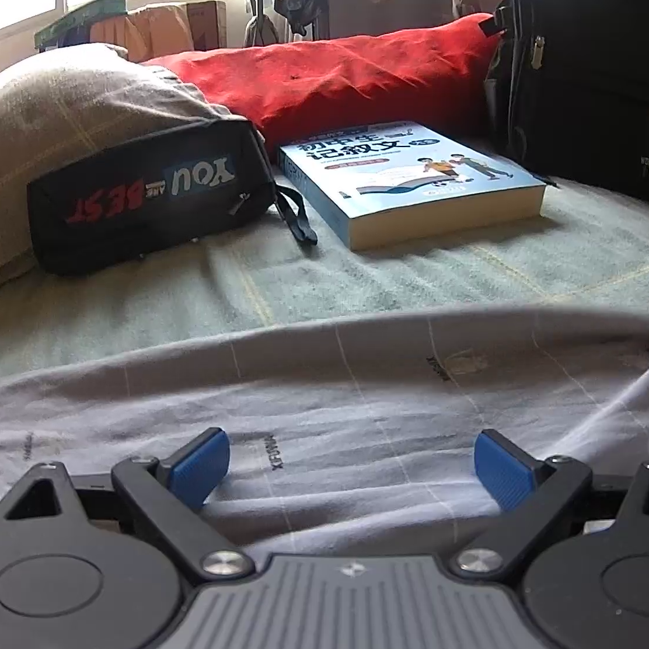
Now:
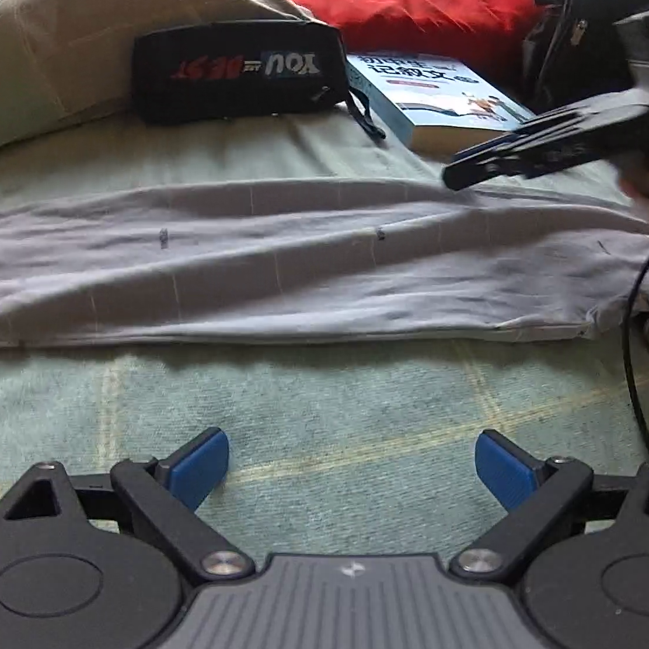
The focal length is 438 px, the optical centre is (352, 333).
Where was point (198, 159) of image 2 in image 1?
[94, 320]
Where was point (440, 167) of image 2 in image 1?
[387, 265]
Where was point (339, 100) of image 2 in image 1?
[269, 204]
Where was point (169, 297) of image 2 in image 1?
hidden
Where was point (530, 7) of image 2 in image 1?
[482, 41]
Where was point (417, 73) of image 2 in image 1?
[365, 149]
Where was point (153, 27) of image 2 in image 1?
[48, 165]
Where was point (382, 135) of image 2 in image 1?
[313, 240]
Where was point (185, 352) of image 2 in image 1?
hidden
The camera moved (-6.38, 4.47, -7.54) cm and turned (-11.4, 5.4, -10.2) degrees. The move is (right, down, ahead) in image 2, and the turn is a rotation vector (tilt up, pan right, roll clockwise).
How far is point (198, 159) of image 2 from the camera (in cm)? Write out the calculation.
Same point in image 1: (94, 320)
Lens distortion: too large to triangulate
Estimated depth ≈ 29.2 cm
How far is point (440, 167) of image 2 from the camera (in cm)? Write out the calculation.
Same point in image 1: (387, 265)
Lens distortion: too large to triangulate
Estimated depth ≈ 34.3 cm
